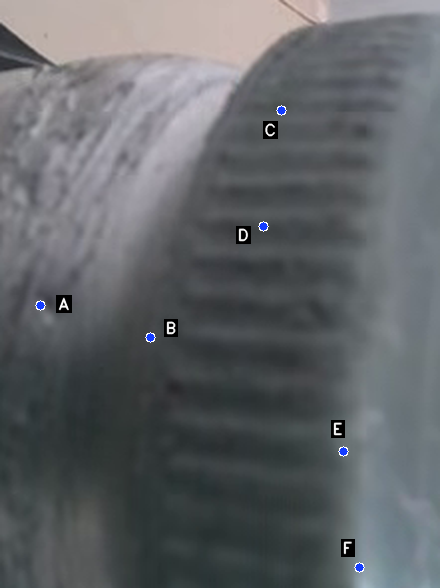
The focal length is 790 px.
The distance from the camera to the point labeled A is 5.3 cm.
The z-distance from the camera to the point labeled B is 5.0 cm.
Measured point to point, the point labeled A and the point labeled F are 2.6 cm apart.
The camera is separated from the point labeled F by 4.6 cm.
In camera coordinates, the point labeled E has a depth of 4.5 cm.
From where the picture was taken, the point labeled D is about 4.8 cm away.
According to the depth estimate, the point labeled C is 5.2 cm from the camera.
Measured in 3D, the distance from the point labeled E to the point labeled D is 1.4 cm.
